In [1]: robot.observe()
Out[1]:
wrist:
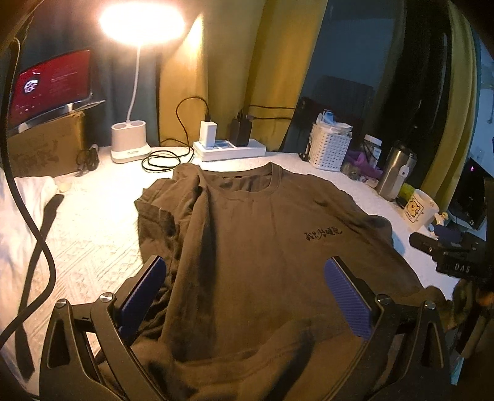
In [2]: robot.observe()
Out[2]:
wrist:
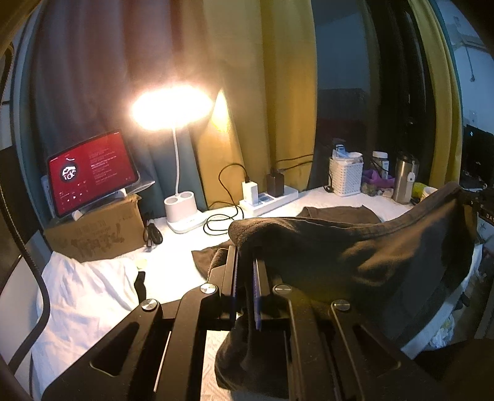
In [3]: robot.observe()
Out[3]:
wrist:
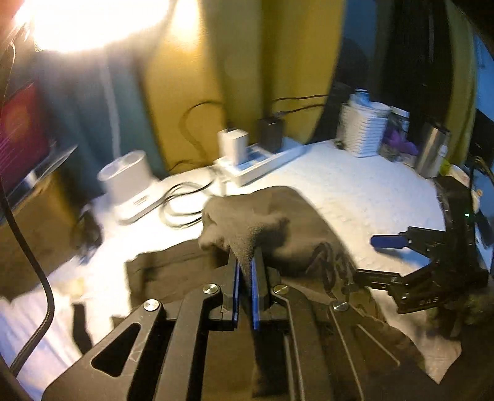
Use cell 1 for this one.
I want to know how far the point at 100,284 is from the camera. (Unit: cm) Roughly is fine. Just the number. 15
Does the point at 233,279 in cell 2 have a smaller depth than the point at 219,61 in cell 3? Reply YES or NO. YES
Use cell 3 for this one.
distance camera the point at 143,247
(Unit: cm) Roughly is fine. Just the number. 24
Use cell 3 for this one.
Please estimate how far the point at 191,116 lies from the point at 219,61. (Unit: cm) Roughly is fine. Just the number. 11
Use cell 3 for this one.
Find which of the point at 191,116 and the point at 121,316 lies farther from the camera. point at 191,116
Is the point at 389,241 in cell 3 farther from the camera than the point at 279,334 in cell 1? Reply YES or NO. YES
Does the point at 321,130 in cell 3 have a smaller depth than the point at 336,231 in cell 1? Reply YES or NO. NO
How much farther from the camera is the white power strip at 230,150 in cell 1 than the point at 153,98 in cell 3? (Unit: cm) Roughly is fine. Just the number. 20
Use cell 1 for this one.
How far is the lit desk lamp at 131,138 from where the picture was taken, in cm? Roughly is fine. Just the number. 38
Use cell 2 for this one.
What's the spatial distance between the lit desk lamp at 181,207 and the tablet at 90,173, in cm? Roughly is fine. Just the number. 27
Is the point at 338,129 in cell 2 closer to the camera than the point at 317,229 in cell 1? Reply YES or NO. NO
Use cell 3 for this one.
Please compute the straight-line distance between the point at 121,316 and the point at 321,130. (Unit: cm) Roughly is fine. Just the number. 55
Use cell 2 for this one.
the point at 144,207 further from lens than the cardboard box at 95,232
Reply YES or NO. YES
